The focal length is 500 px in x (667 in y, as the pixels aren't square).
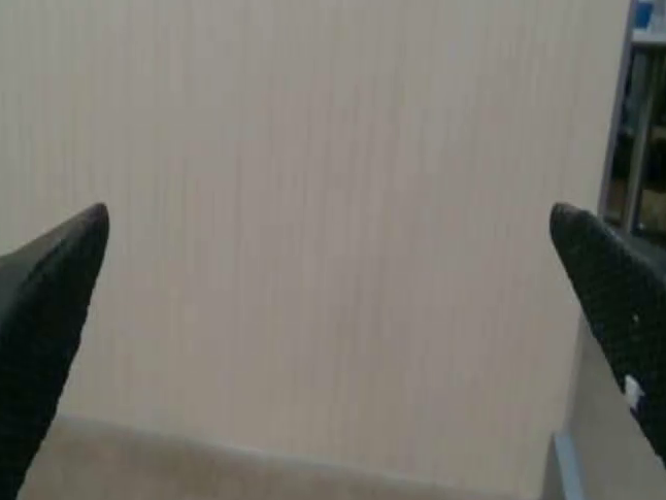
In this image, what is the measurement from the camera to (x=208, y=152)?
30.93 inches

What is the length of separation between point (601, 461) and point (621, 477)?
1.62 inches

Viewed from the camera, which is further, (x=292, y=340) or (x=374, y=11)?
(x=292, y=340)

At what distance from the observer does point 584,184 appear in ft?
2.544

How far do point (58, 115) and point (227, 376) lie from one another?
0.437 m

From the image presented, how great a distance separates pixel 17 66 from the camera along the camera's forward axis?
76.1 cm

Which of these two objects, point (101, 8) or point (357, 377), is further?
point (357, 377)

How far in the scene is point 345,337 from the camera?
0.857 meters

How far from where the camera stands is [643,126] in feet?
8.045

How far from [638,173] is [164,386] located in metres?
2.430

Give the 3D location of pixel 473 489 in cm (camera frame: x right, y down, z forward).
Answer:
(24.1, 31.1, 91.9)

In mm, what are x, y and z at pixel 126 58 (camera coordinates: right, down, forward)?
(-324, -225, 752)

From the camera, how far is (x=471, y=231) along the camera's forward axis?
801 mm

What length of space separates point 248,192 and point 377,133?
0.701 ft

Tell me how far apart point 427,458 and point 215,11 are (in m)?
0.657

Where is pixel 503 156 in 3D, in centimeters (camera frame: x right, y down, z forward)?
(25.0, -10.5, 77.0)

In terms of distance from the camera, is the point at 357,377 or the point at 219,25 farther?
the point at 357,377

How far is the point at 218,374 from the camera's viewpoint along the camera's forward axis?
0.887 meters

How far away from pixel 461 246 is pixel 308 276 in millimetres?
243

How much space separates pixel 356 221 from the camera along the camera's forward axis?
0.805m

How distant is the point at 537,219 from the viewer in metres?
0.793
